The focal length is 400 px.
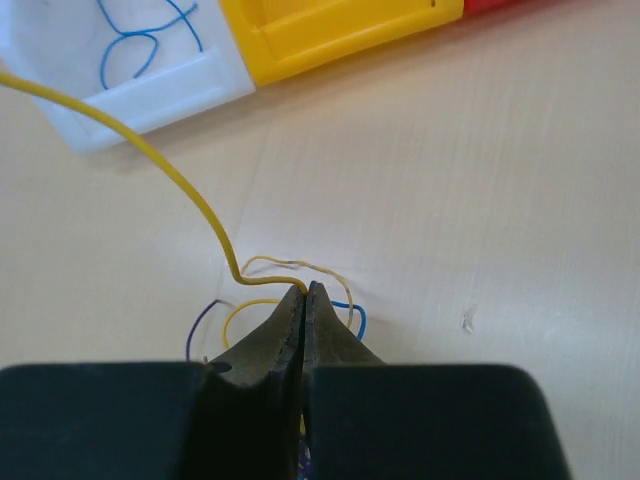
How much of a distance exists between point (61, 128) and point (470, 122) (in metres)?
0.238

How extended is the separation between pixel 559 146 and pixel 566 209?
0.035 m

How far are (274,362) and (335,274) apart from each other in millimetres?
146

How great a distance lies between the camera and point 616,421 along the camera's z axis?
180 mm

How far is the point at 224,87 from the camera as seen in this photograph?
8.78 inches

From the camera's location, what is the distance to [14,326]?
0.852ft

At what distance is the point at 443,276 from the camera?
0.210 metres

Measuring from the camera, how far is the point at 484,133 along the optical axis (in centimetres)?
22.1

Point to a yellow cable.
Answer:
[190,195]

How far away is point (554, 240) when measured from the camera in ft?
0.662

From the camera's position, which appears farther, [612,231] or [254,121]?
[254,121]

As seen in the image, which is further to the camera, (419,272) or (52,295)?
(52,295)

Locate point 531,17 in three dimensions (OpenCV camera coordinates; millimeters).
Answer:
(124, -133, 230)

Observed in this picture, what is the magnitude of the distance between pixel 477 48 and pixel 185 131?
0.627 feet

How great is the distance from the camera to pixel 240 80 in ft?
0.724

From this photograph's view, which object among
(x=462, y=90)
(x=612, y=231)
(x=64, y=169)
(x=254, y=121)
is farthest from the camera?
(x=64, y=169)

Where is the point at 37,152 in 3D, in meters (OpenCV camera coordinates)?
(-0.210, -0.067, 0.288)

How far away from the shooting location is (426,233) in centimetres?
21.6
